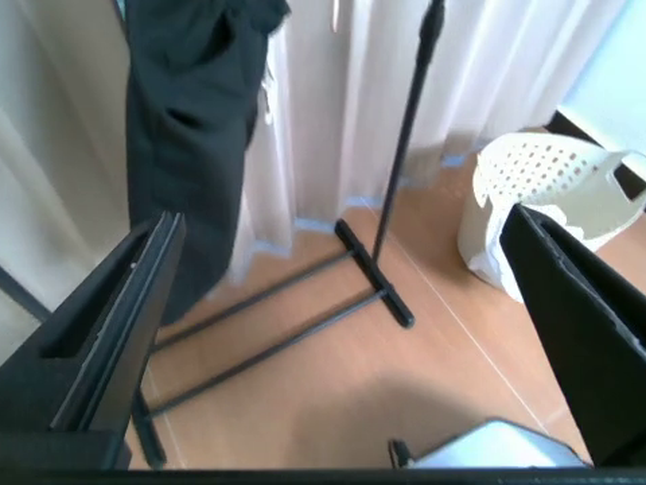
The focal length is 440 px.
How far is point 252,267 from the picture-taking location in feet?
4.52

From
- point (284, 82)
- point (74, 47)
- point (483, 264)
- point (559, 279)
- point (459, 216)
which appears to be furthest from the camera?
point (459, 216)

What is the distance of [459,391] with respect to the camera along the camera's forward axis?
1.16 m

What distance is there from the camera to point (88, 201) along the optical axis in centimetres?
88.8

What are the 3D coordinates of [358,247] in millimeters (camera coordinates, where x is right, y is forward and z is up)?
(109, 1390, -15)

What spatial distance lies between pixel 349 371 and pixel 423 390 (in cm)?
19.9

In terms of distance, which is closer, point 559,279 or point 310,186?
point 559,279

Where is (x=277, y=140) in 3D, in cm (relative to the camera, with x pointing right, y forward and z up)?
(-10.9, 104.0, 24.1)

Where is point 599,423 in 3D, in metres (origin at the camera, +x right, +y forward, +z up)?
(0.091, 0.147, -0.060)

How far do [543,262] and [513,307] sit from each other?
1.23m

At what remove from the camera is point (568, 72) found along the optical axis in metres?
1.46

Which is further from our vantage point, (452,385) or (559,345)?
(452,385)

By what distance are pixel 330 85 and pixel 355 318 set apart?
643 millimetres

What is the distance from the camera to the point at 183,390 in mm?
1151

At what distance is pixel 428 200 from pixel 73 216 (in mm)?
1097

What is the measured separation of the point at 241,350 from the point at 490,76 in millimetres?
1056

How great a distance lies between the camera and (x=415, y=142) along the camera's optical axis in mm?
1369

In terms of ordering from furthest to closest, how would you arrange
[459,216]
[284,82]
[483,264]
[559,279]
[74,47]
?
[459,216] > [483,264] > [284,82] > [74,47] > [559,279]

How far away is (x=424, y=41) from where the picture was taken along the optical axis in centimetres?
70.5

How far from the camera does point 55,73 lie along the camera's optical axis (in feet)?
2.27

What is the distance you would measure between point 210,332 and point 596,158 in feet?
3.90

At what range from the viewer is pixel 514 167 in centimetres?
132.3

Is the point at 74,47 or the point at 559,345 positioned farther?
the point at 74,47
